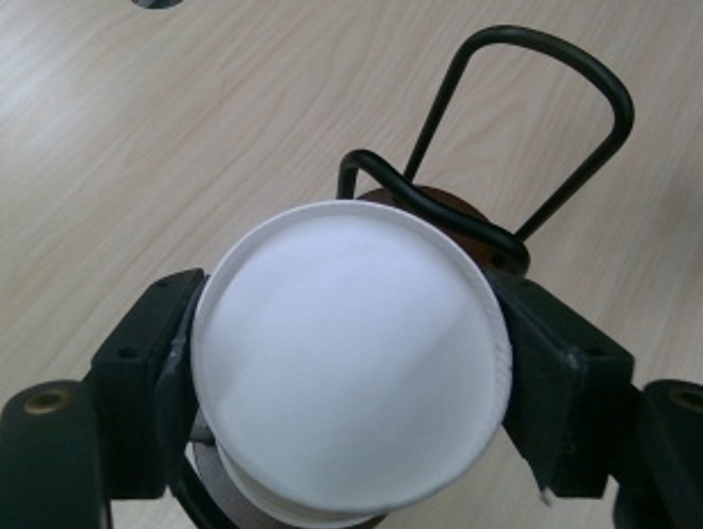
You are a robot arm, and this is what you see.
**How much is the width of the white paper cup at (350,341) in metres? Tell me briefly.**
0.048 m, roughly.

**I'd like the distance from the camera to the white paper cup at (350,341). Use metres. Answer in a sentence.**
I'd estimate 0.074 m.

